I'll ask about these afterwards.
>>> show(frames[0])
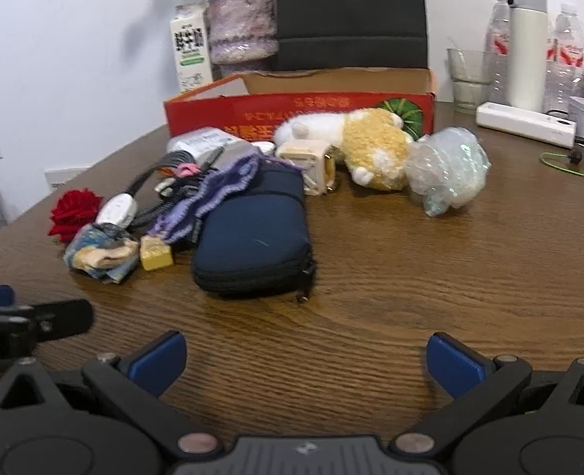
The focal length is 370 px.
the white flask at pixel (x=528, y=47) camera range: 41.6 centimetres.
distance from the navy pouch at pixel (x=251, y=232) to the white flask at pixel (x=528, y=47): 51.1 centimetres.
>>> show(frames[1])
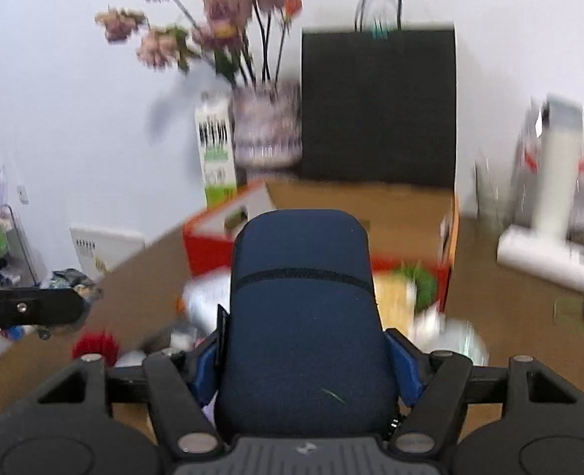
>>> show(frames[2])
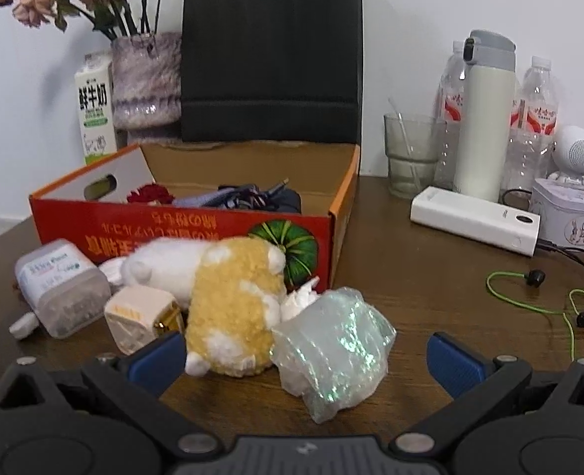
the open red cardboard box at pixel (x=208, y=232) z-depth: 28.4 centimetres.
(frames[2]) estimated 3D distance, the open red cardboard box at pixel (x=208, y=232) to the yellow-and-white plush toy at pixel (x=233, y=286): 8.2 centimetres.
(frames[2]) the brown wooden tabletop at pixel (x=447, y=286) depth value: 30.0 centimetres.
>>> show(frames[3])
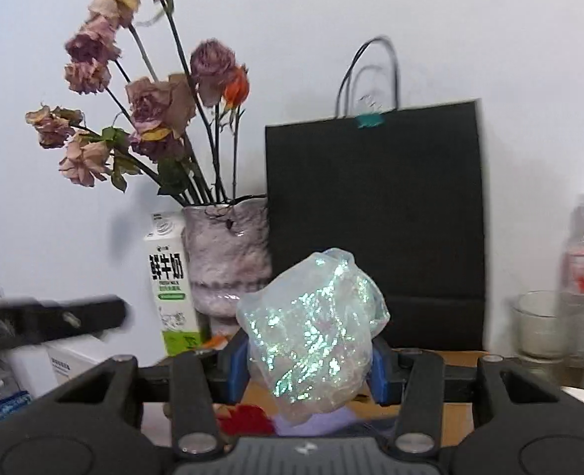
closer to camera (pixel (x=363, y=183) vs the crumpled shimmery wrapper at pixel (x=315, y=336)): The crumpled shimmery wrapper at pixel (x=315, y=336).
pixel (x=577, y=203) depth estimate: 37.3 centimetres.
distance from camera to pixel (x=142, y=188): 68.0 centimetres.
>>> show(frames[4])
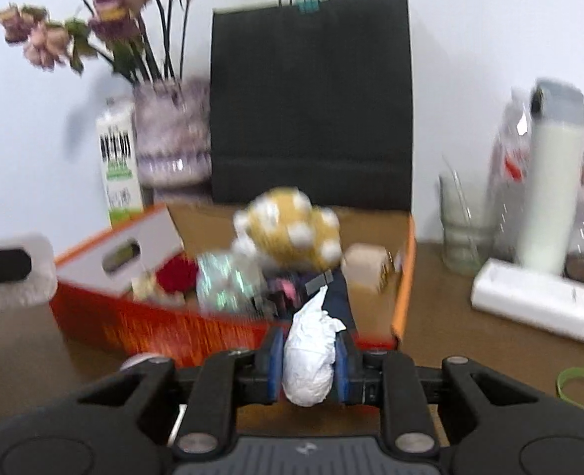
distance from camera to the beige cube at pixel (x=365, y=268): 37.9 centimetres.
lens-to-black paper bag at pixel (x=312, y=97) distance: 40.8 centimetres.
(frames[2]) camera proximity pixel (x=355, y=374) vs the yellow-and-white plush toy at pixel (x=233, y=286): Pixel (x=355, y=374).
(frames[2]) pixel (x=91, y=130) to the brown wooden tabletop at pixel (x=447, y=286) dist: 60.3 centimetres.
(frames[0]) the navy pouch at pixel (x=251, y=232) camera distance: 21.3 centimetres.
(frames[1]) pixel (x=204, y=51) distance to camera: 59.1 centimetres.
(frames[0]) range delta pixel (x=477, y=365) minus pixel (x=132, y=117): -80.2 centimetres.
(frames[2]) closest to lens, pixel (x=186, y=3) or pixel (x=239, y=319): Pixel (x=239, y=319).
